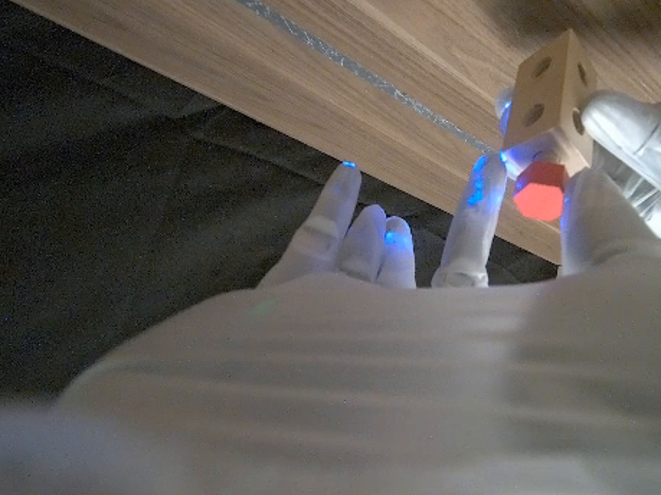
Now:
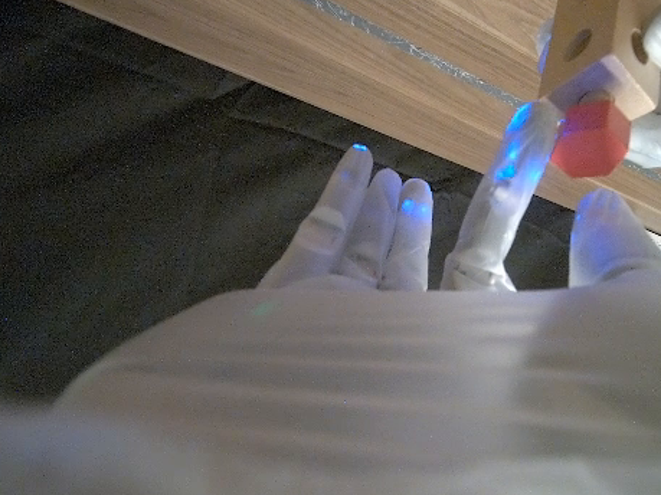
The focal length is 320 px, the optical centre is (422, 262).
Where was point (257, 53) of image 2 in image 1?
[234, 79]
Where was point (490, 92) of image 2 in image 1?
[465, 140]
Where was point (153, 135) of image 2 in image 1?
[102, 149]
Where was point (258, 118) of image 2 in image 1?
[226, 142]
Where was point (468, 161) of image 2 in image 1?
[436, 201]
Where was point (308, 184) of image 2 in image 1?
[275, 212]
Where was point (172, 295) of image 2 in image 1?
[104, 327]
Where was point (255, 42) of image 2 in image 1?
[235, 68]
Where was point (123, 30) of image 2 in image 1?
[81, 38]
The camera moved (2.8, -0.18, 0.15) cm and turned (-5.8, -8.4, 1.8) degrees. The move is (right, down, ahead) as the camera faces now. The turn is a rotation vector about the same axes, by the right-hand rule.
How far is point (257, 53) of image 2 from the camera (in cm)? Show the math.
In image 1: (234, 79)
Lens distortion: small, but non-square pixels can throw off triangulation
Depth by eye ~ 42.4 cm
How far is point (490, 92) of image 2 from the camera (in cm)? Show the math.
In image 1: (465, 140)
Lens distortion: small, but non-square pixels can throw off triangulation
Depth by eye ~ 39.0 cm
